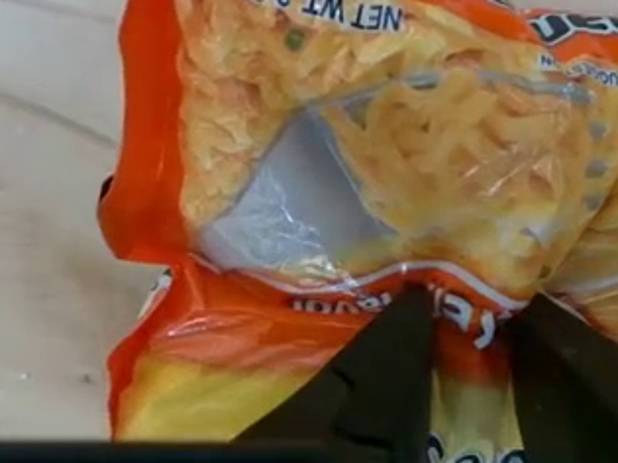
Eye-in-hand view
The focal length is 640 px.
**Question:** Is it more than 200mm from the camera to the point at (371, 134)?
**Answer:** no

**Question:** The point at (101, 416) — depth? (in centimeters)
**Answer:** 14.5cm

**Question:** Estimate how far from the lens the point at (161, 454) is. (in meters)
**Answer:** 0.037m

